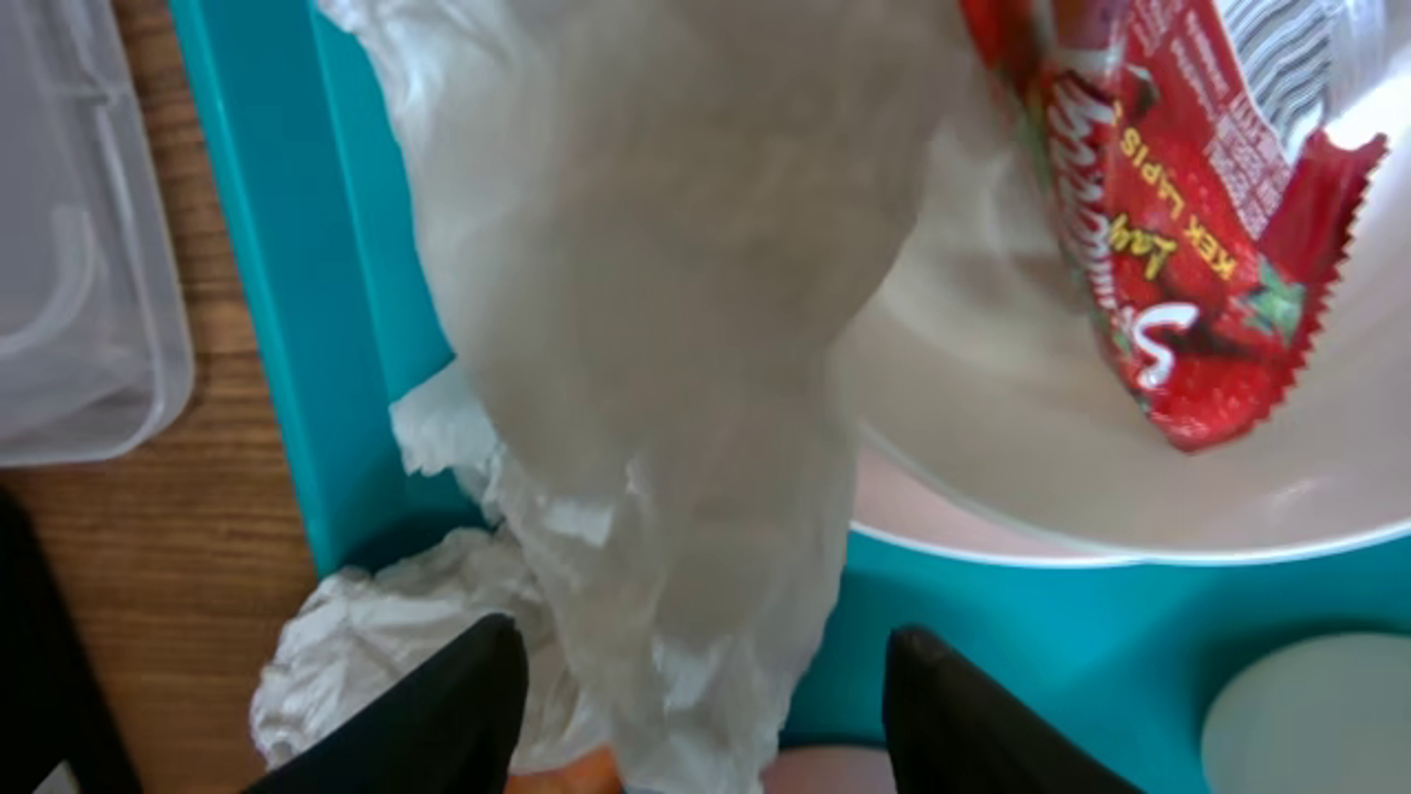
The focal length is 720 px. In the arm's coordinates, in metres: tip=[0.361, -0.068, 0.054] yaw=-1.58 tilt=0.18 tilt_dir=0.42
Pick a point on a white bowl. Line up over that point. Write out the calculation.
White bowl: at (1002, 411)
Where the gripper would land: (723, 482)
Offset right in the picture ≈ 0.047 m
Offset up in the picture ≈ 0.024 m
Picture right, in the arm's axes = (cos(yaw), sin(yaw)) = (cos(-1.58), sin(-1.58)) = (-0.009, -1.000)
Picture up, in the arm's axes = (-sin(yaw), cos(yaw)) = (1.000, -0.009)
Move = offset right × picture right + offset up × picture up = 0.047 × (-0.009, -1.000) + 0.024 × (1.000, -0.009) = (0.024, -0.047) m
Target = tip + move = (0.361, -0.068) + (0.024, -0.047) = (0.385, -0.115) m
Length of the move = √(0.024² + (-0.047)²) = 0.053 m
Lined up before the move (within 0.02 m)? 0.053 ≥ 0.02, so no
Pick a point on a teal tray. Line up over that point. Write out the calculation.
Teal tray: at (1118, 642)
Where the gripper would land: (723, 482)
Offset right in the picture ≈ 0.085 m
Offset up in the picture ≈ -0.033 m
Picture right, in the arm's axes = (cos(yaw), sin(yaw)) = (cos(-1.58), sin(-1.58)) = (-0.009, -1.000)
Picture up, in the arm's axes = (-sin(yaw), cos(yaw)) = (1.000, -0.009)
Move = offset right × picture right + offset up × picture up = 0.085 × (-0.009, -1.000) + (-0.033) × (1.000, -0.009) = (-0.034, -0.085) m
Target = tip + move = (0.361, -0.068) + (-0.034, -0.085) = (0.327, -0.153) m
Length of the move = √((-0.034)² + (-0.085)²) = 0.092 m
Lined up before the move (within 0.02 m)? 0.092 ≥ 0.02, so no
